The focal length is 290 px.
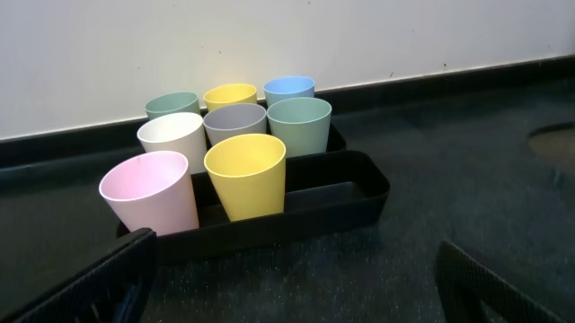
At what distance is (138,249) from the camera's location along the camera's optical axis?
0.094 m

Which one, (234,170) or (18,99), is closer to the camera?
(234,170)

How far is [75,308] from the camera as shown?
0.070 meters

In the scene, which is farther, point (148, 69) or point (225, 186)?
point (148, 69)

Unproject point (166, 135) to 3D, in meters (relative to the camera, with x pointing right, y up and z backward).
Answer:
(-0.147, 0.034, -0.373)

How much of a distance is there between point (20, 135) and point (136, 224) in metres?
0.406

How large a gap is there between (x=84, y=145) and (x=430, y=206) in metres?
0.542

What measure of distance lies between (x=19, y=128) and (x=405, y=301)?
0.621 m

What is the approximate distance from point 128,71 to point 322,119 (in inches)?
13.22

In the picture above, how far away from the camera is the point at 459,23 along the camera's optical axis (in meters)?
0.496

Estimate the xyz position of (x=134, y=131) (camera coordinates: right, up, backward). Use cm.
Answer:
(-25.4, 5.3, -50.3)

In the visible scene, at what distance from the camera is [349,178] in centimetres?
36.5

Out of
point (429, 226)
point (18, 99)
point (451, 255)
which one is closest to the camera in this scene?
point (451, 255)

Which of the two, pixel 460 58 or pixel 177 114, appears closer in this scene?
pixel 177 114

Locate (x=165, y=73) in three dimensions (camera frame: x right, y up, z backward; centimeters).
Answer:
(-19.0, 14.7, -47.8)

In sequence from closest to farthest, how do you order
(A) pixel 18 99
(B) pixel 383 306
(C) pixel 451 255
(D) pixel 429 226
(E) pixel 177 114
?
(C) pixel 451 255 → (B) pixel 383 306 → (D) pixel 429 226 → (E) pixel 177 114 → (A) pixel 18 99

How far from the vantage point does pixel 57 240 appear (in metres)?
0.332

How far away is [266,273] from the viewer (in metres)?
0.270

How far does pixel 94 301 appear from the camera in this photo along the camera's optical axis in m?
0.076

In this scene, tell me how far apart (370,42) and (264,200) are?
1.168 feet

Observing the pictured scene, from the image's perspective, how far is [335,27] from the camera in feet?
1.514

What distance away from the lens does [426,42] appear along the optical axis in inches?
19.73

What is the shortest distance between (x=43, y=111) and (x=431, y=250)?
599 mm
